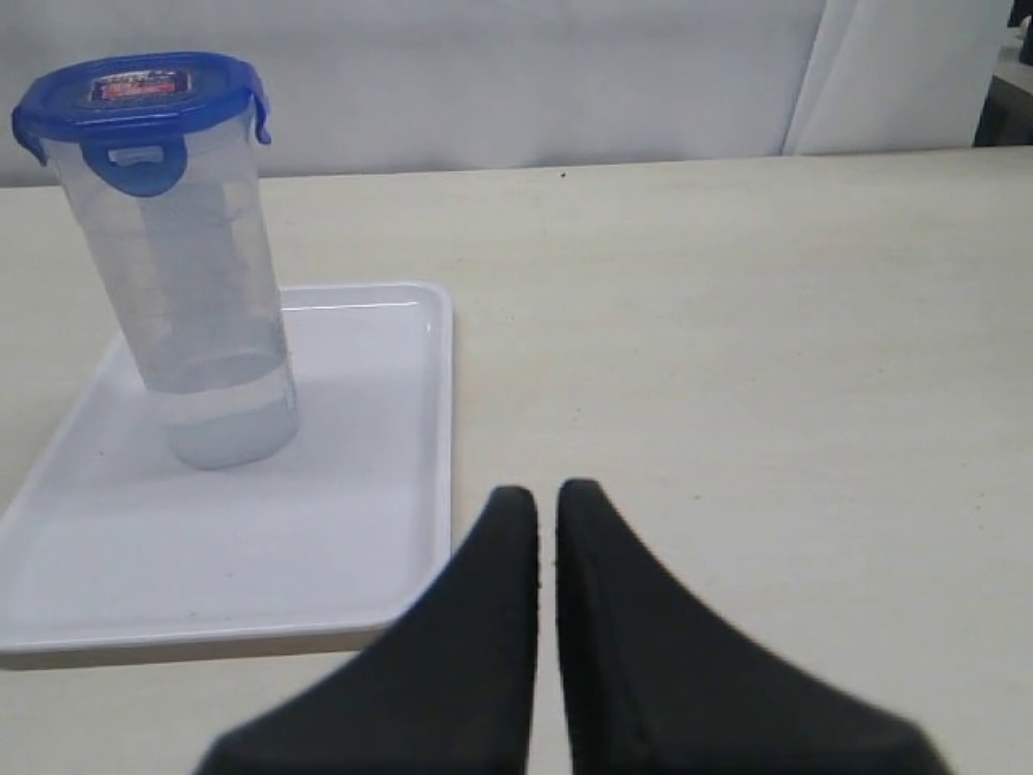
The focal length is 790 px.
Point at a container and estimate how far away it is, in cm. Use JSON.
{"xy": [146, 136], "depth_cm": 28.1}
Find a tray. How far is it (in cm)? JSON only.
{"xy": [131, 549], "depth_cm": 34.8}
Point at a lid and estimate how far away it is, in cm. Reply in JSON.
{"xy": [138, 100], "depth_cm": 29.0}
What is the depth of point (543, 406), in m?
0.425
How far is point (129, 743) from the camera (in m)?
0.279
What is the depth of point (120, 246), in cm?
31.2
